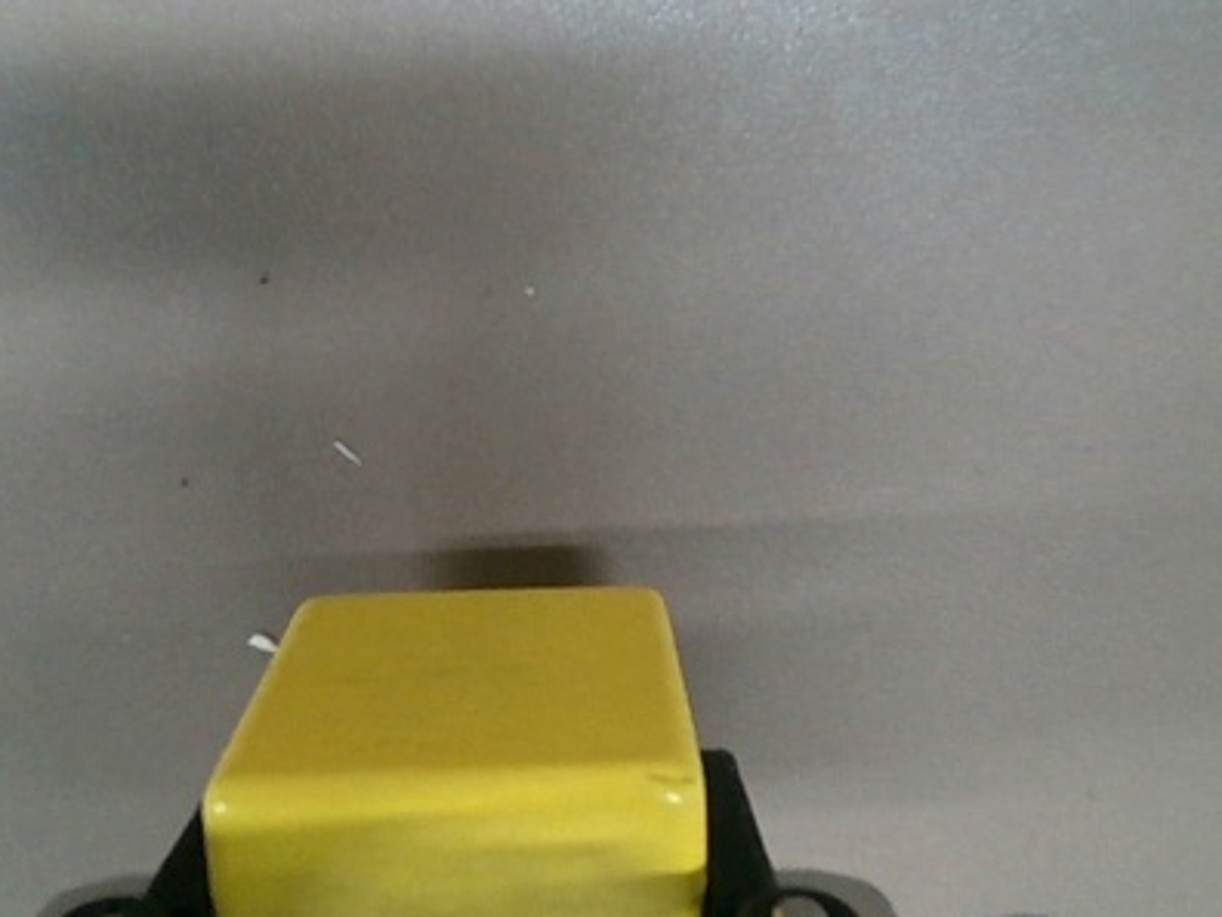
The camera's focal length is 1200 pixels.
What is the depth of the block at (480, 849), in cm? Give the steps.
True size ≈ 4.8 cm
Endpoints: (211, 849), (702, 849)
Apparent size = 702 − 211 = 491 px
Depth = focal length × true size / apparent size = 1200 × 4.8 / 491 = 11.7 cm
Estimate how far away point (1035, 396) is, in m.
0.18
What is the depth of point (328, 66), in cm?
16.5
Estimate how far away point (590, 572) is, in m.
0.19
